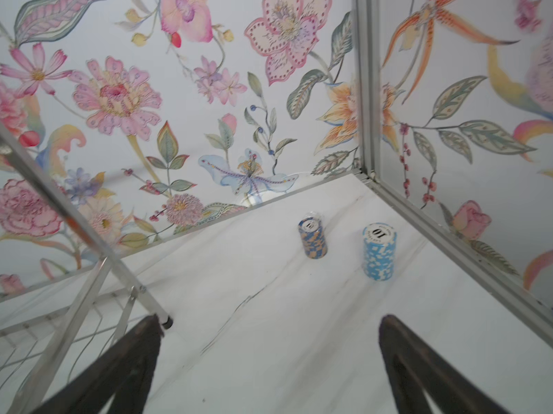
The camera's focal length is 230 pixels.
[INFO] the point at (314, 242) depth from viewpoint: 37.0 cm
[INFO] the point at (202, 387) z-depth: 28.3 cm
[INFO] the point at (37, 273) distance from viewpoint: 55.2 cm
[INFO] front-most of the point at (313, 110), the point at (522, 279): the point at (522, 279)
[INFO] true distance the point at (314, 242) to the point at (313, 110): 29.2 cm
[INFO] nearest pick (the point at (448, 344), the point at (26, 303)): the point at (448, 344)
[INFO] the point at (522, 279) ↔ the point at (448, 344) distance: 16.9 cm
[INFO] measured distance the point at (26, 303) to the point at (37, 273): 8.9 cm
